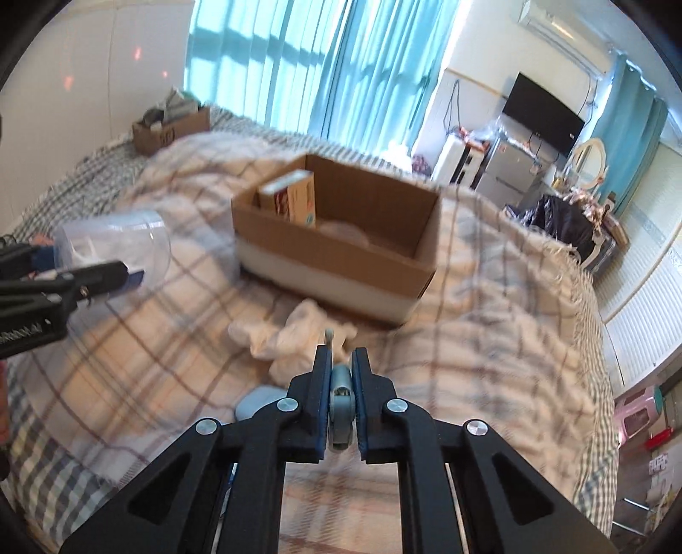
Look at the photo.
**Question:** Distance of point [206, 285] from the lens?
**Answer:** 25.0 cm.

**Question:** Which is at less depth: point [246, 93] or point [375, 367]?
**Answer:** Point [375, 367].

**Question:** Point [406, 311] and point [437, 195]: which of them is farther from the lens?
**Answer:** Point [437, 195].

